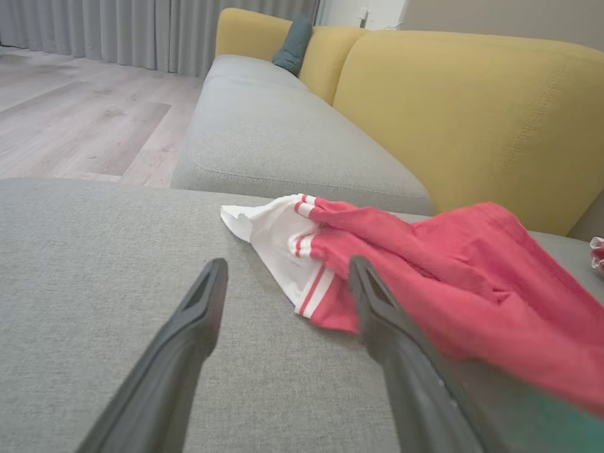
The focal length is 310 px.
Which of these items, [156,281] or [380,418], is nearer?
[380,418]

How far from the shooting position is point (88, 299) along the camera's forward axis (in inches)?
8.10

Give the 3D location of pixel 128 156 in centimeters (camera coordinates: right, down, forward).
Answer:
(-73.8, -29.6, 127.3)

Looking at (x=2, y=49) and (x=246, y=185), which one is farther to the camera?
(x=2, y=49)

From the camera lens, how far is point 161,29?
303.1 cm

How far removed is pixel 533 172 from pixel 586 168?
4.66 inches

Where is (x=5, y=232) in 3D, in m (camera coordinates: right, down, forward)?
(-0.260, 0.005, 0.248)

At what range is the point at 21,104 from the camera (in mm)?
1534

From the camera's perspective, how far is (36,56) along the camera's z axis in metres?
2.627

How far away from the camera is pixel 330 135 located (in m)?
0.800

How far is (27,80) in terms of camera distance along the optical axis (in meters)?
1.920

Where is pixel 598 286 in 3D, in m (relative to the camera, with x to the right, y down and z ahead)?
(0.379, 0.077, 0.392)

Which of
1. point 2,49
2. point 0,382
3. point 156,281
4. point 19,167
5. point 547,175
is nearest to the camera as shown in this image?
point 0,382

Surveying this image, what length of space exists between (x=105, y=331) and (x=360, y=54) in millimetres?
1439

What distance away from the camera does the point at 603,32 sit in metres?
0.735

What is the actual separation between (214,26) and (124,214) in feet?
11.635

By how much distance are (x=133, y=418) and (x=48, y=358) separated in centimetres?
16.9

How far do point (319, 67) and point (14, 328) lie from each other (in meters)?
1.900

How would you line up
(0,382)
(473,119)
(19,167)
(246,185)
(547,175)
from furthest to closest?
(19,167) → (473,119) → (547,175) → (246,185) → (0,382)

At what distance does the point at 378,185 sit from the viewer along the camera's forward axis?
652 mm

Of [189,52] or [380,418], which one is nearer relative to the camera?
[380,418]

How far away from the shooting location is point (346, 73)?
4.690 feet

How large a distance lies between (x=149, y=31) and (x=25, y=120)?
2.196 metres
